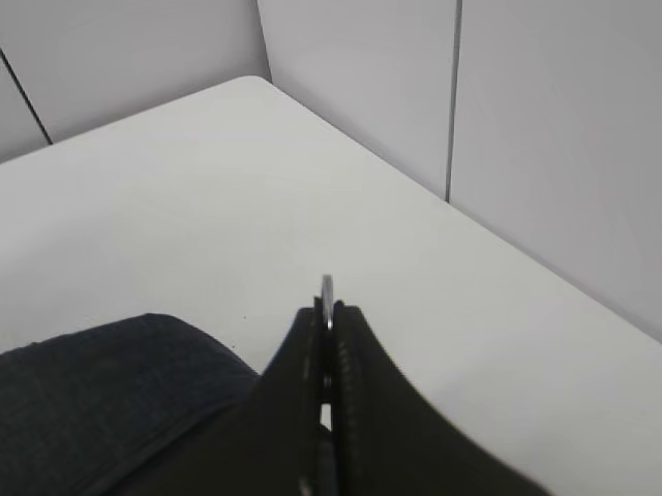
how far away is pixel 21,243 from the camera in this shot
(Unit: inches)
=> It's 21.1 in away.
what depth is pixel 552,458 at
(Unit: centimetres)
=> Maybe 29.3 cm.
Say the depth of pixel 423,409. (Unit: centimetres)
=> 7.6 cm or so.
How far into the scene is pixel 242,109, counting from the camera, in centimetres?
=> That's 71.1 cm.
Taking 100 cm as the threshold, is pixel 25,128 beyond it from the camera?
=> No.
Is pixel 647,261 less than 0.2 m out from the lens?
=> No.
